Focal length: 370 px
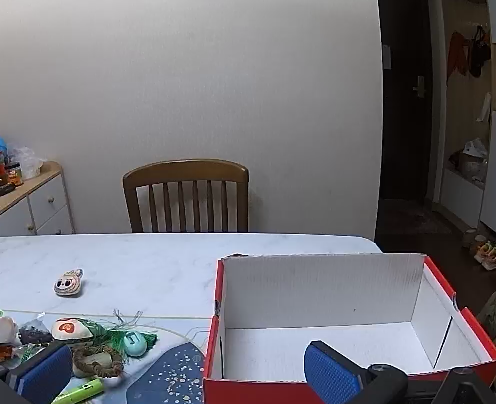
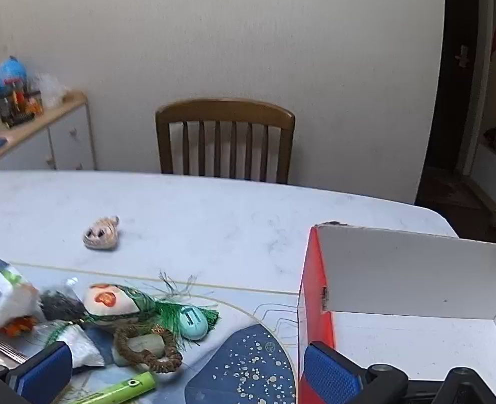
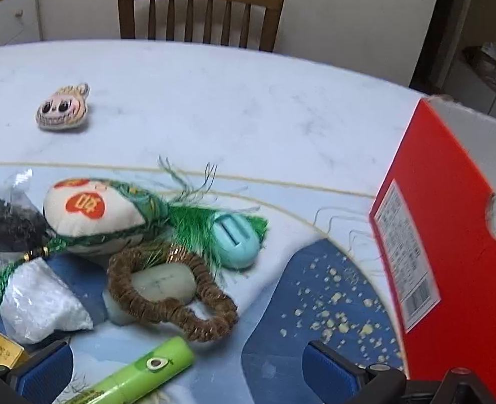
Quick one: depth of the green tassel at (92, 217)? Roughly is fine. 0.2 meters
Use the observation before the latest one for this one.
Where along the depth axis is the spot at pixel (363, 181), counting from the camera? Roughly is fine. 1.4 meters
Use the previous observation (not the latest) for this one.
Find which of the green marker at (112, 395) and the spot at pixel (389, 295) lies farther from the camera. the spot at pixel (389, 295)
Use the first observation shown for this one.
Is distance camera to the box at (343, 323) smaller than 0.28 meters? nope
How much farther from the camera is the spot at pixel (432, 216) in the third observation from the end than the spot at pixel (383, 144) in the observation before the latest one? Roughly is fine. 1.6 meters
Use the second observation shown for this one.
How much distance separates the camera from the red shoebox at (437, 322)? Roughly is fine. 0.4 meters
